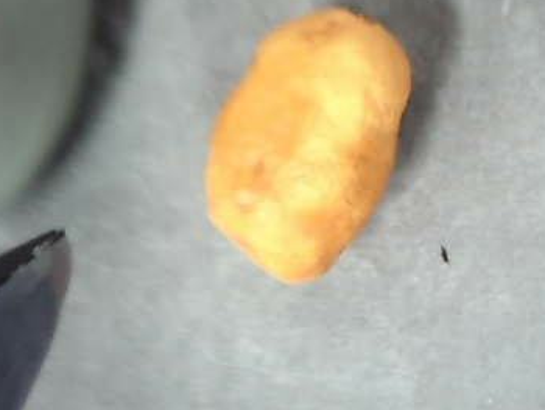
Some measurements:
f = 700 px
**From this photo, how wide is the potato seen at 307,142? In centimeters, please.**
roughly 6.0 centimeters

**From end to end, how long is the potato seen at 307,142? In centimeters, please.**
Maybe 8.5 centimeters.

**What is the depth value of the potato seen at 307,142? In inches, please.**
It's roughly 8.5 inches from the lens.

